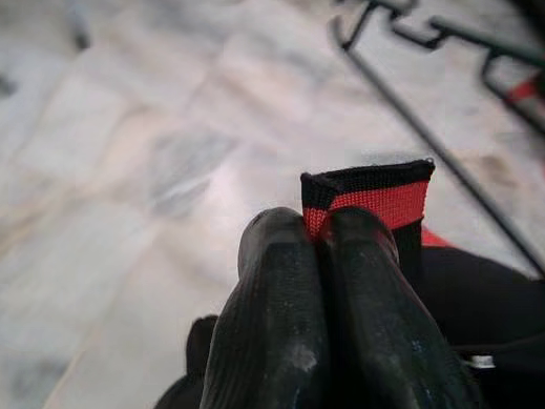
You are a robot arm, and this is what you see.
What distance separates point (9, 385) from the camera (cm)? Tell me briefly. Close to 64.0 cm.
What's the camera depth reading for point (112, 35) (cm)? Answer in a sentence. It's about 98.6 cm away.
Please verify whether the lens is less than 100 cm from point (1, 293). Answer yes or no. yes
